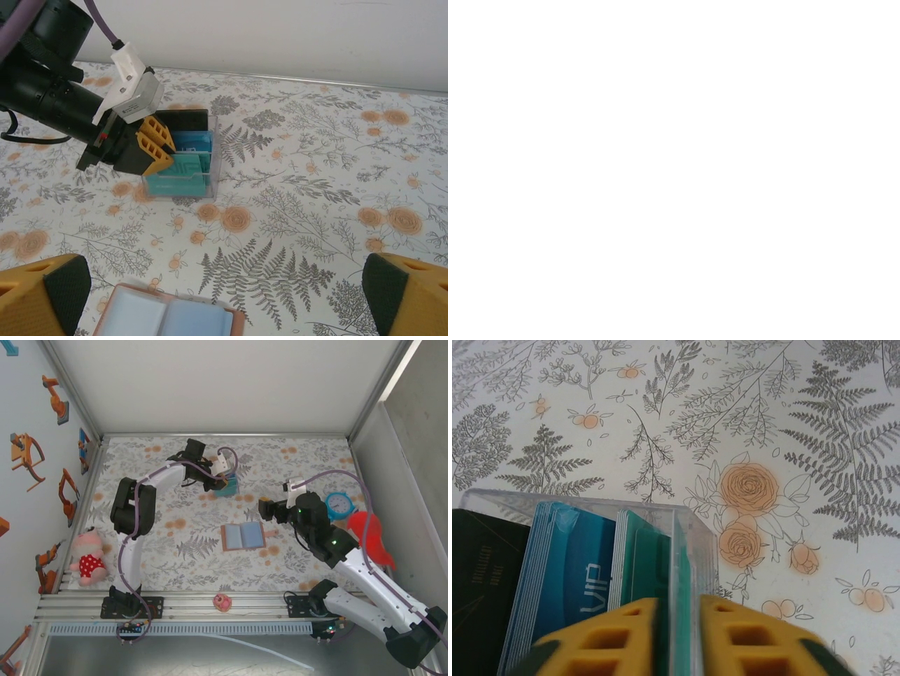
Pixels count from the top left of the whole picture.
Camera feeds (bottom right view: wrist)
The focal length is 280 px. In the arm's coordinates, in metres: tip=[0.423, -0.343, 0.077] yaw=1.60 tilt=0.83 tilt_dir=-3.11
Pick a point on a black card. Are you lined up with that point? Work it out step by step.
Black card: at (483, 578)
Where the gripper would land if lowered straight down: (680, 613)
Offset right in the picture ≈ -0.076 m
Offset up in the picture ≈ 0.012 m
Picture right, in the arm's axes = (cos(yaw), sin(yaw)) = (cos(1.60), sin(1.60)) = (-0.029, 1.000)
Picture up, in the arm's axes = (-sin(yaw), cos(yaw)) = (-1.000, -0.029)
Move = offset right × picture right + offset up × picture up = -0.076 × (-0.029, 1.000) + 0.012 × (-1.000, -0.029) = (-0.010, -0.076) m
Goal = tip + move = (0.423, -0.343) + (-0.010, -0.076) = (0.413, -0.419) m
Length of the move = √((-0.010)² + (-0.076)²) = 0.077 m
Lined up (within 0.02 m)? 0.077 ≥ 0.02, so no
